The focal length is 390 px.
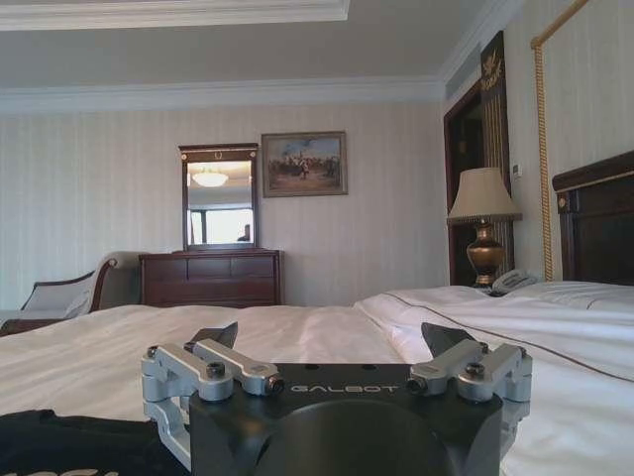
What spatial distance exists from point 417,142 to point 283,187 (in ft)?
4.326

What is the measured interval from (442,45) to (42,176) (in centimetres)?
371.4

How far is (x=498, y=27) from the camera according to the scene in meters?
2.514

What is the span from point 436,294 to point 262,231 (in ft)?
8.035

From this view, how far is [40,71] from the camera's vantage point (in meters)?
3.239

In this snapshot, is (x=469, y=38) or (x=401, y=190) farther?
(x=401, y=190)

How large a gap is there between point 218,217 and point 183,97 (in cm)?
118.0

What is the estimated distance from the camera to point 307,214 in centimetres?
358.9

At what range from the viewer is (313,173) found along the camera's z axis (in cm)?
359.9

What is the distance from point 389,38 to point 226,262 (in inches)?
84.78

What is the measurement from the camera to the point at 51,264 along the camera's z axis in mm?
3546

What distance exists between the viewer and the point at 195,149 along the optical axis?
352.8cm

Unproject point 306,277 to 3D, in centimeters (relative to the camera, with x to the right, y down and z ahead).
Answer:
(-5.5, 33.7, 356.6)

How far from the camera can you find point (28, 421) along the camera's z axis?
1.651 ft

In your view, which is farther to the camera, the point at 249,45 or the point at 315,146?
the point at 315,146

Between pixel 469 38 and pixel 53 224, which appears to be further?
pixel 53 224

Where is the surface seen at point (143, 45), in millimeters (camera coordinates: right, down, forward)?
(-1281, -1476, 2909)

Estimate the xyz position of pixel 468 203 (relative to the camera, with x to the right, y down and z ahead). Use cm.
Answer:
(91.4, -21.5, 227.7)

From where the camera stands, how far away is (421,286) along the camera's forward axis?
3556 millimetres

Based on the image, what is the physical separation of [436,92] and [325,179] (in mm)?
1331

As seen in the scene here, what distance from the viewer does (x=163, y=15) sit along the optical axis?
2.655 meters
